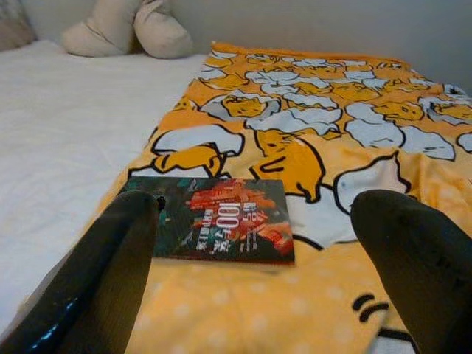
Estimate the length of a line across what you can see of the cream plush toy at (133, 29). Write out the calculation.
Real span ~ 40.2 cm
Endpoints: (68, 29), (184, 29)
Span in pixels = 184 - 68 = 116 px
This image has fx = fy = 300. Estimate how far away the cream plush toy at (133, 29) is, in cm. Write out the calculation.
Depth = focal length * real span / span in pixels = 300 * 40.2 / 116 = 104.0 cm
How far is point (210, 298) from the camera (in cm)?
20.5
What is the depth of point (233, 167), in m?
0.410
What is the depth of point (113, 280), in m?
0.064
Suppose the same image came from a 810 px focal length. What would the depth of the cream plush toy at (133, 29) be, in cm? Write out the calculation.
Depth = focal length * real span / span in pixels = 810 * 40.2 / 116 = 280.7 cm
